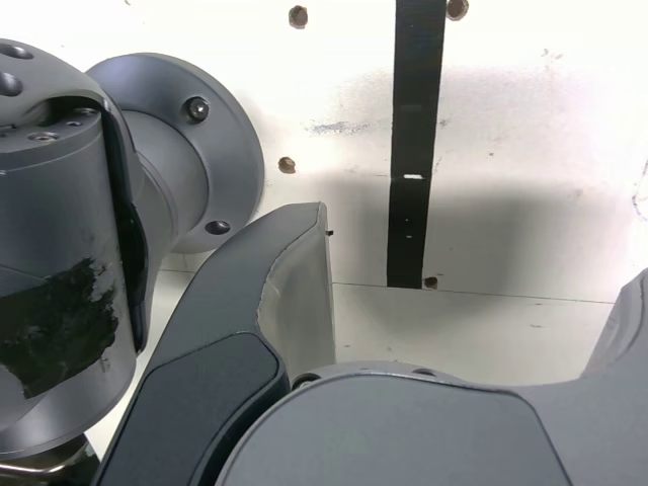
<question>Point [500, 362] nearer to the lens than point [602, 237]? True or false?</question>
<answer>false</answer>
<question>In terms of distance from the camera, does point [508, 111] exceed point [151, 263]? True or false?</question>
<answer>true</answer>
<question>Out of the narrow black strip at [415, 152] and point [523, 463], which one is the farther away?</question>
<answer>the narrow black strip at [415, 152]</answer>
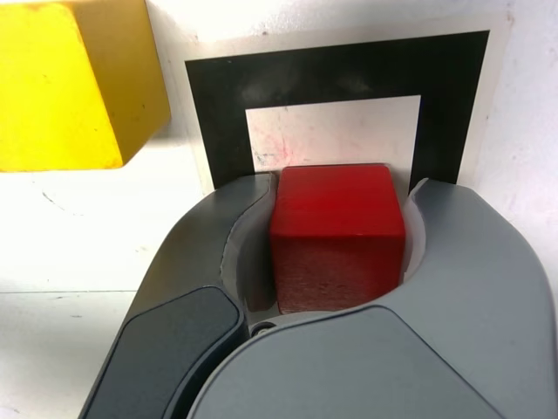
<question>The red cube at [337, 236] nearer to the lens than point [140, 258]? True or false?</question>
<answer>true</answer>
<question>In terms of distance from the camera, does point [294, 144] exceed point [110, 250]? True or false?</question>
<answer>false</answer>
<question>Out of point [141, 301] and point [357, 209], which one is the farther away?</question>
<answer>point [357, 209]</answer>
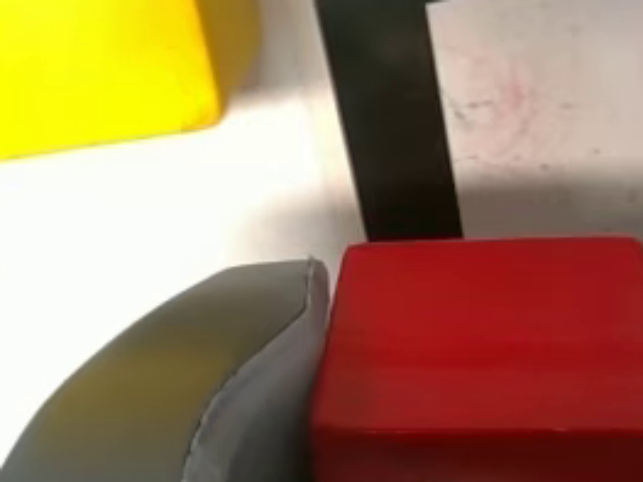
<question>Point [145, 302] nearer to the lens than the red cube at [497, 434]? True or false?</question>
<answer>false</answer>
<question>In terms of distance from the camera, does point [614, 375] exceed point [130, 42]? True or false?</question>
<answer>false</answer>
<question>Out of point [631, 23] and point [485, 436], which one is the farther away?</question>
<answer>point [631, 23]</answer>
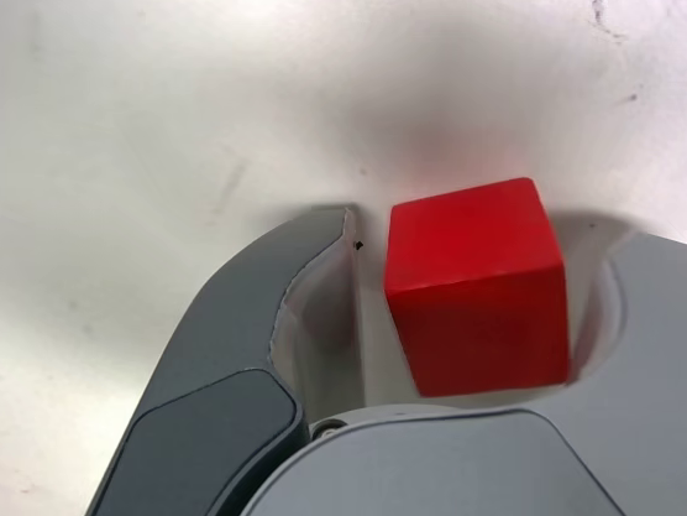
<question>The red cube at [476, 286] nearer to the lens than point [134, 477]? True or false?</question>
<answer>false</answer>
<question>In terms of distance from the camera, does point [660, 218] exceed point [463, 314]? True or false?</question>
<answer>true</answer>
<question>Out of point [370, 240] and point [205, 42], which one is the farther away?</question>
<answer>point [370, 240]</answer>
